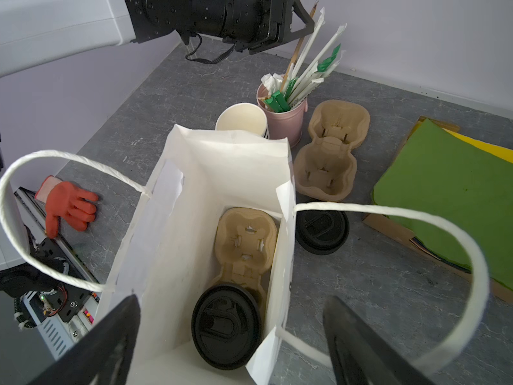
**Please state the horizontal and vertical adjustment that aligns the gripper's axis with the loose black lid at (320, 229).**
0.156 meters to the right; 0.140 meters down

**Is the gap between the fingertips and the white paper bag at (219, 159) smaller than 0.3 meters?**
yes

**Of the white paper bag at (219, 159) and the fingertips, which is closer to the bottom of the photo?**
the fingertips

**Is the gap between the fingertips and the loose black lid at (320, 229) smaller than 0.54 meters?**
yes

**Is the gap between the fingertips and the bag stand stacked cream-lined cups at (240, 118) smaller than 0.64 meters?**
yes

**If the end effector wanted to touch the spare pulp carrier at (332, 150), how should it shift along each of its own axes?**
0.196 meters to the right; 0.041 meters down; 0.329 meters forward

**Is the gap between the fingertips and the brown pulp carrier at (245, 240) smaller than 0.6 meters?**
yes

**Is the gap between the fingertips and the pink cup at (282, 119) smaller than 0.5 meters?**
yes

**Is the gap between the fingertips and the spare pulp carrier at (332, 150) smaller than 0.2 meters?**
no

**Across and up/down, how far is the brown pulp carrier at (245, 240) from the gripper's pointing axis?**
0.033 meters to the right; 0.187 meters down

